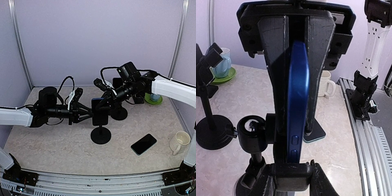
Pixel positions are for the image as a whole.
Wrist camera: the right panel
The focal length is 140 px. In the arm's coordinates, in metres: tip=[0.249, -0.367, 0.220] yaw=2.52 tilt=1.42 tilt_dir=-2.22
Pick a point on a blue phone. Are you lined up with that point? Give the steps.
Blue phone: at (297, 102)
Going straight down, the gripper lands at: (292, 169)
Error right in the image ≈ -0.007 m (measured parallel to the ground, though from here the point appears right of the landing spot)
Error up in the image ≈ -0.001 m
Image right, in the arm's axes = (cos(yaw), sin(yaw)) = (cos(2.52), sin(2.52)) = (-0.813, 0.582)
Image up, in the arm's axes = (-sin(yaw), cos(yaw)) = (-0.582, -0.813)
Move = error right · image right + error up · image up = -0.007 · (-0.813, 0.582) + (-0.001) · (-0.582, -0.813) = (0.006, -0.003) m
Target = tip + move = (0.249, -0.367) + (0.006, -0.003) = (0.255, -0.370) m
Length of the move = √(0.006² + (-0.003)²) = 0.007 m
Lined up (within 0.02 m)? 0.007 < 0.02, so yes
